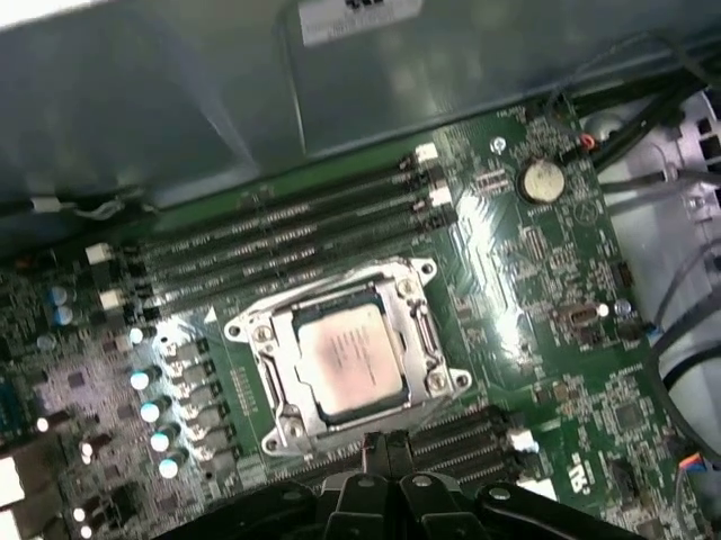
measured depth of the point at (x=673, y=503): 0.219 meters
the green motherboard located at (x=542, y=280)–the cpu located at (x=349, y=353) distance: 0.100 meters
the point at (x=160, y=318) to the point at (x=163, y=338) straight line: 0.009 meters
